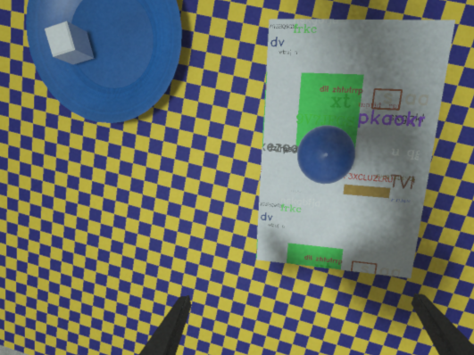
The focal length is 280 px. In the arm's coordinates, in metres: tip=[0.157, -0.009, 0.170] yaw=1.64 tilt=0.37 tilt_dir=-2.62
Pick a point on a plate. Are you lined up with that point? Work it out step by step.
Plate: at (119, 51)
Going straight down, the gripper lands at: (311, 236)
Offset right in the image ~ -0.170 m
Offset up in the image ~ 0.158 m
Image right, in the arm's axes = (cos(yaw), sin(yaw)) = (cos(1.64), sin(1.64)) = (-0.069, 0.998)
Image up, in the arm's axes = (-sin(yaw), cos(yaw)) = (-0.998, -0.069)
Move = offset right * image right + offset up * image up = -0.170 * (-0.069, 0.998) + 0.158 * (-0.998, -0.069) = (-0.146, -0.181) m
Goal = tip + move = (0.157, -0.009) + (-0.146, -0.181) = (0.011, -0.190) m
Length of the move = sqrt((-0.146)**2 + (-0.181)**2) = 0.233 m
Lined up (within 0.02 m)? 0.233 >= 0.02, so no
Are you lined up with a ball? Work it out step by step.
Ball: at (326, 154)
Going straight down, the gripper lands at: (311, 236)
Offset right in the image ~ 0.010 m
Offset up in the image ~ 0.068 m
Image right, in the arm's axes = (cos(yaw), sin(yaw)) = (cos(1.64), sin(1.64)) = (-0.069, 0.998)
Image up, in the arm's axes = (-sin(yaw), cos(yaw)) = (-0.998, -0.069)
Move = offset right * image right + offset up * image up = 0.010 * (-0.069, 0.998) + 0.068 * (-0.998, -0.069) = (-0.069, 0.005) m
Goal = tip + move = (0.157, -0.009) + (-0.069, 0.005) = (0.088, -0.004) m
Length of the move = sqrt((-0.069)**2 + 0.005**2) = 0.069 m
Lined up (within 0.02 m)? 0.069 >= 0.02, so no
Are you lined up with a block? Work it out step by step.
Block: at (69, 43)
Going straight down, the gripper lands at: (311, 236)
Offset right in the image ~ -0.198 m
Offset up in the image ~ 0.157 m
Image right, in the arm's axes = (cos(yaw), sin(yaw)) = (cos(1.64), sin(1.64)) = (-0.069, 0.998)
Image up, in the arm's axes = (-sin(yaw), cos(yaw)) = (-0.998, -0.069)
Move = offset right * image right + offset up * image up = -0.198 * (-0.069, 0.998) + 0.157 * (-0.998, -0.069) = (-0.143, -0.208) m
Goal = tip + move = (0.157, -0.009) + (-0.143, -0.208) = (0.014, -0.217) m
Length of the move = sqrt((-0.143)**2 + (-0.208)**2) = 0.252 m
Lined up (within 0.02 m)? 0.252 >= 0.02, so no
